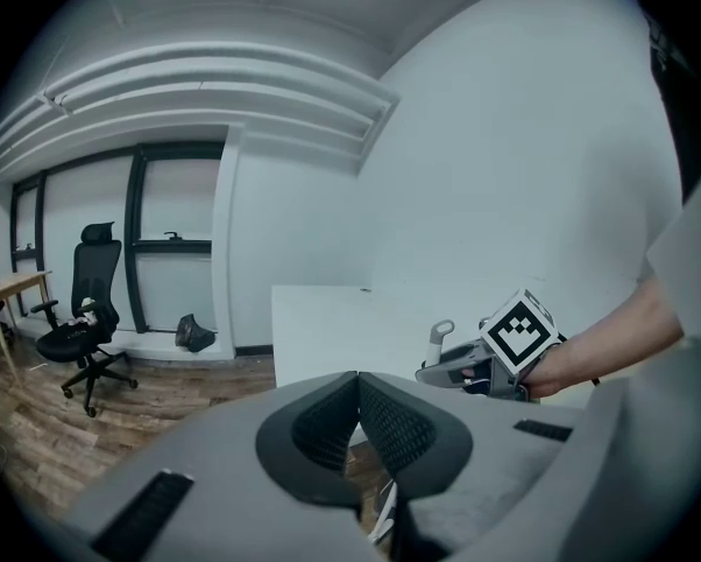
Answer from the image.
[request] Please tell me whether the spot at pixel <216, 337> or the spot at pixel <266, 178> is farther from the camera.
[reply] The spot at pixel <216, 337>.
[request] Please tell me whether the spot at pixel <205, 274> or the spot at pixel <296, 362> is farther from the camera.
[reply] The spot at pixel <205, 274>.
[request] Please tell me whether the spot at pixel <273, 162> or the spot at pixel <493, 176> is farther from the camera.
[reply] The spot at pixel <273, 162>.
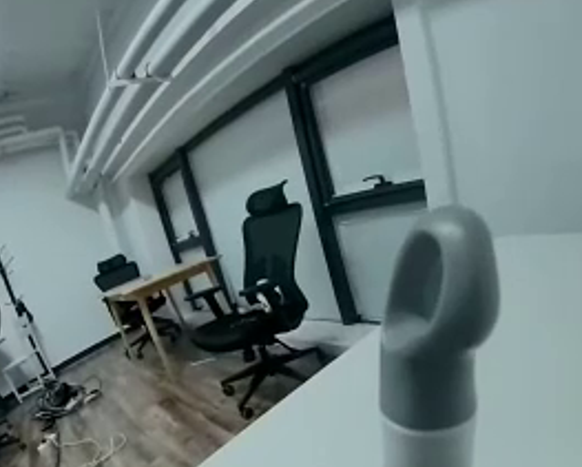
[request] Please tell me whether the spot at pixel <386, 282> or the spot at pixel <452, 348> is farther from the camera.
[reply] The spot at pixel <386, 282>.
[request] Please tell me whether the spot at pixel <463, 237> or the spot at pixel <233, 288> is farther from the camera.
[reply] The spot at pixel <233, 288>.
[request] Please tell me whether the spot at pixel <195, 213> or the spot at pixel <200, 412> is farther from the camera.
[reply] The spot at pixel <195, 213>.
